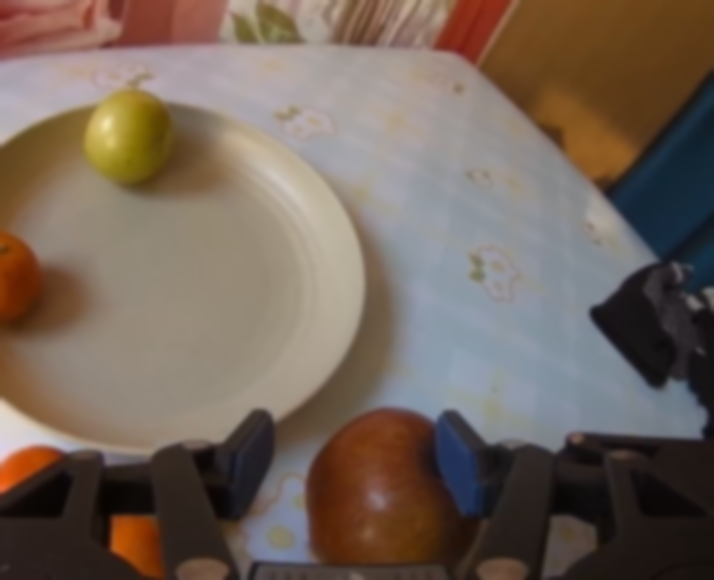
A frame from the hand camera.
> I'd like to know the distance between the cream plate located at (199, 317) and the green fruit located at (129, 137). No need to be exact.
about 9 centimeters
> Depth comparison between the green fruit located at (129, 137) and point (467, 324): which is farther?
point (467, 324)
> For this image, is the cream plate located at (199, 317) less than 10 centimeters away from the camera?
no
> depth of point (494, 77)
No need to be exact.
about 70 centimeters
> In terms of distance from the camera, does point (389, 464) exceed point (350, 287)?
no
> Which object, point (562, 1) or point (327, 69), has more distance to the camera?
point (562, 1)
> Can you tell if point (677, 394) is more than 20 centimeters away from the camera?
yes
